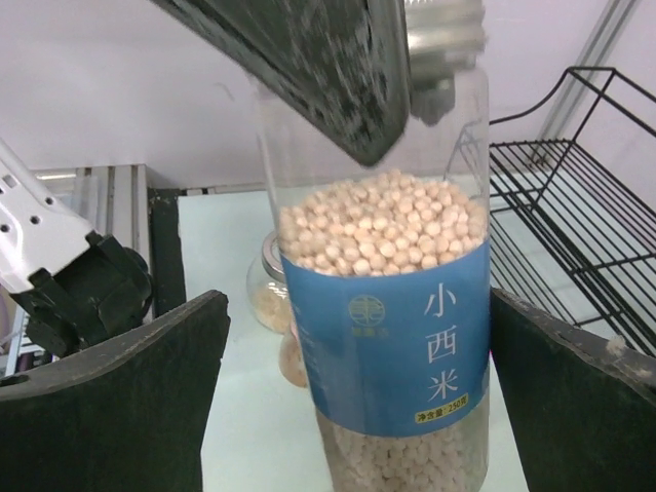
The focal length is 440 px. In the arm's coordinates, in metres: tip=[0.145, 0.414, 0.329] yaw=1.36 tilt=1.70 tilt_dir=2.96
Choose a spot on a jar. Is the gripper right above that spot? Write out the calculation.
Jar: pixel (381, 225)
Going straight down, the gripper lands: below the image
Offset right in the image ≈ -0.002 m
Offset up in the image ≈ -0.024 m (measured parallel to the ground, though from here the point appears above the landing spot)
Image right, in the arm's axes = (cos(yaw), sin(yaw)) = (cos(1.36), sin(1.36)) = (0.209, 0.978)
Image up, in the arm's axes = (-sin(yaw), cos(yaw)) = (-0.978, 0.209)
Move = offset right × image right + offset up × image up = -0.002 × (0.209, 0.978) + (-0.024) × (-0.978, 0.209) = (0.023, -0.007) m
New position = tip + move = (0.145, 0.414) + (0.023, -0.007) = (0.168, 0.407) m
Length of the move = √(0.023² + (-0.007)²) = 0.024 m
Lined up (within 0.02 m)? 0.024 ≥ 0.02, so no
